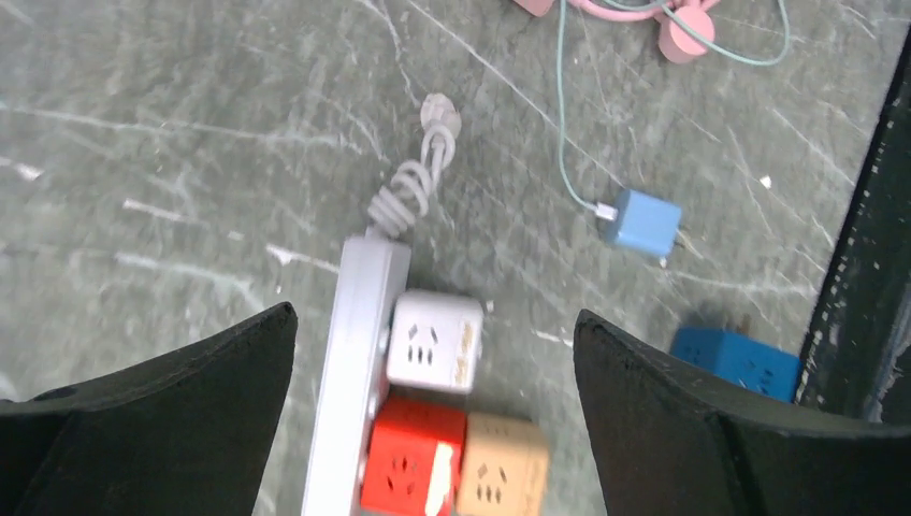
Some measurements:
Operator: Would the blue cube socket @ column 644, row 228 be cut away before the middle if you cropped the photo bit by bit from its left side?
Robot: no
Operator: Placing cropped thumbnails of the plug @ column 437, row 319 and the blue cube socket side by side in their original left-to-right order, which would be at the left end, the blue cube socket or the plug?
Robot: the plug
